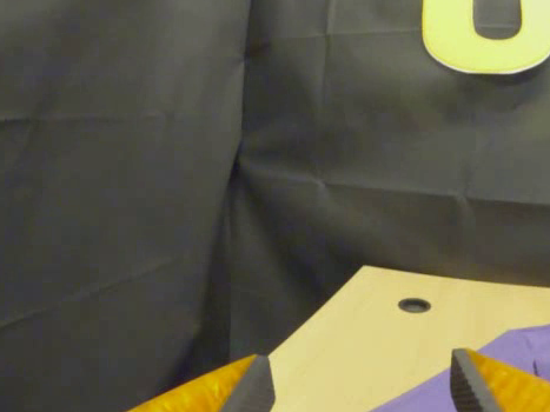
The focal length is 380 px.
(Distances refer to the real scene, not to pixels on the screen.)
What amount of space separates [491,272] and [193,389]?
0.747 meters

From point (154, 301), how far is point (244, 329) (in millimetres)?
380

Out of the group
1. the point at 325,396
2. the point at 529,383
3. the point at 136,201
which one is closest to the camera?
the point at 529,383

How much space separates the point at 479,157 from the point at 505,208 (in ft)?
0.436

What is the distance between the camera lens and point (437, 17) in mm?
681

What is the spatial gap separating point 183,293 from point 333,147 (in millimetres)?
581

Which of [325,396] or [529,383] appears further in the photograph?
[325,396]

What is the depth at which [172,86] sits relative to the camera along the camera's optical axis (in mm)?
871

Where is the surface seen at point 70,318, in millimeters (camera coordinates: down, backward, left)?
(266, -684, 448)

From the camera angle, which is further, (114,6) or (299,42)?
(299,42)

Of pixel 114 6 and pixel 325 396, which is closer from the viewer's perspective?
pixel 325 396

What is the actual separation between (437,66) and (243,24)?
2.068 ft

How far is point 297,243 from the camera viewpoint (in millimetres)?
971

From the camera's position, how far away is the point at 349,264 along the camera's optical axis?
2.896 feet

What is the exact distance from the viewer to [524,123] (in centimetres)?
60.5

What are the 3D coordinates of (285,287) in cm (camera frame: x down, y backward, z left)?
(26.0, -103.6, -2.3)

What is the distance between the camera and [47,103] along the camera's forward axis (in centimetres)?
61.8

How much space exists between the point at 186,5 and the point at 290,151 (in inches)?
20.80

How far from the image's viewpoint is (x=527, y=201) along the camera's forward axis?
2.041 feet

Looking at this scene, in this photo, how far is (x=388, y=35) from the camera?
0.758 metres

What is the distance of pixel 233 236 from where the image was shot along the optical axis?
1098 millimetres

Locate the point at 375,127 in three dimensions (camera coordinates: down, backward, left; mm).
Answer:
(-199, -800, -219)

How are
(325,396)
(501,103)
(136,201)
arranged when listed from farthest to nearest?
(136,201) → (501,103) → (325,396)
